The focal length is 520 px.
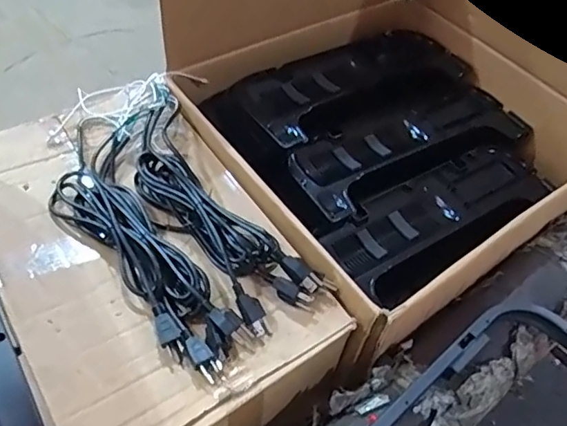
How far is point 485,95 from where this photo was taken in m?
1.034

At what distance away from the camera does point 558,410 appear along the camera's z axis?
0.838 metres

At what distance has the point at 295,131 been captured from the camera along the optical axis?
0.797 meters

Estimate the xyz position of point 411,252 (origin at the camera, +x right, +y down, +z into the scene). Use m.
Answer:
(0.199, 0.060, 0.799)

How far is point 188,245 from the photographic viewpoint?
700 mm

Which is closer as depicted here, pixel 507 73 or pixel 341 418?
pixel 341 418

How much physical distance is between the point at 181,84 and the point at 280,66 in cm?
18.4

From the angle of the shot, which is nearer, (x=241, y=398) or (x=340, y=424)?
(x=241, y=398)

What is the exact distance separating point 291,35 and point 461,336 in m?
0.602

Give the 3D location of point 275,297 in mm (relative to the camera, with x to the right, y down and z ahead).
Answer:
(-11, 107, 654)

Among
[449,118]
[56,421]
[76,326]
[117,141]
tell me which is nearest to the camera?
[56,421]

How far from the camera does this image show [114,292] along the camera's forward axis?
2.113 ft

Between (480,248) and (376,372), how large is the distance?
8.57 inches

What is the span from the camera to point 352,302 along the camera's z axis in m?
0.634

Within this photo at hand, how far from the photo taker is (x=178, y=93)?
0.826m

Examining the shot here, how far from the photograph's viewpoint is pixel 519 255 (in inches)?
31.18

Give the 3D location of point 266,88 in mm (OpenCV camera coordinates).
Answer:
(-29, -208, 861)

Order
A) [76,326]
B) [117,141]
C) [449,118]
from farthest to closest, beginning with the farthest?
[449,118], [117,141], [76,326]

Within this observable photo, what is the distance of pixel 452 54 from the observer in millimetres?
1051

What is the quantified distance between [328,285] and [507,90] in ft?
2.036

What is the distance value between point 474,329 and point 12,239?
61.1cm

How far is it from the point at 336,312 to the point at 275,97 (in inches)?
15.31

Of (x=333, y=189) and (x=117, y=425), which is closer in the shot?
(x=117, y=425)
